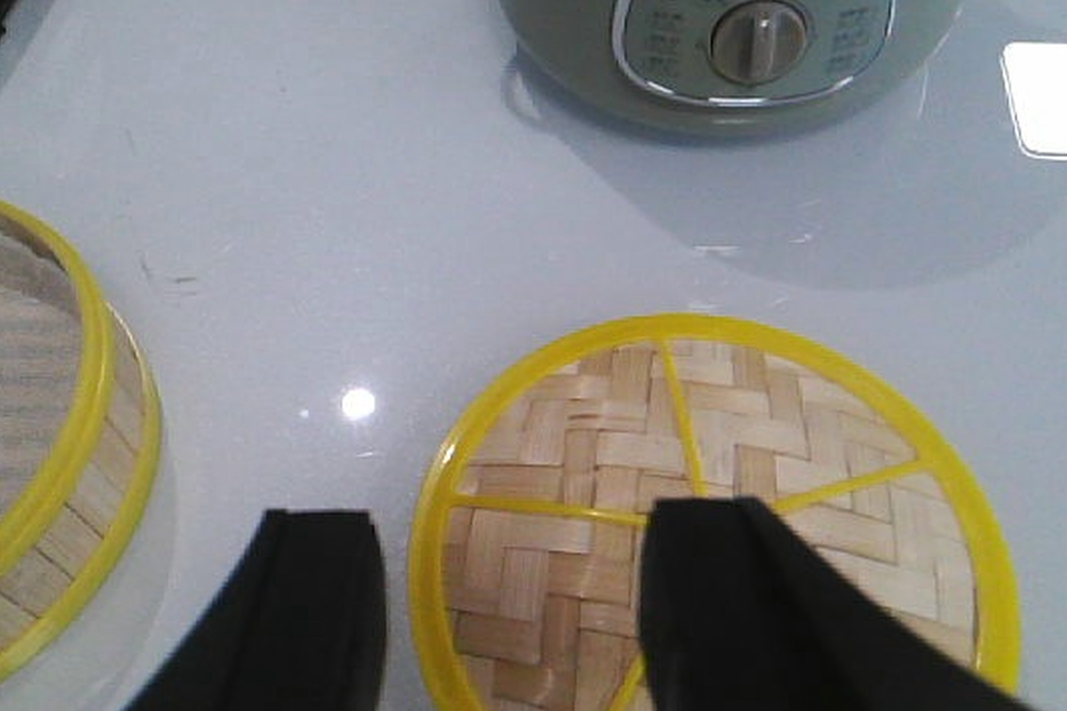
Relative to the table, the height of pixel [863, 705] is 29.9 cm.
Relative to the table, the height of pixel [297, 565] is 28.3 cm.
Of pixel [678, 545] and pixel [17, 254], pixel [678, 545] is higher.
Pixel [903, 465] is 2.4 cm above the table.
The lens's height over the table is 37.8 cm.
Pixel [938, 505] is 2.2 cm above the table.
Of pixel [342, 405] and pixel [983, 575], pixel [983, 575] is higher.
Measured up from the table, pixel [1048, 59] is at 0.0 cm.
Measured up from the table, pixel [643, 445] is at 3.5 cm.
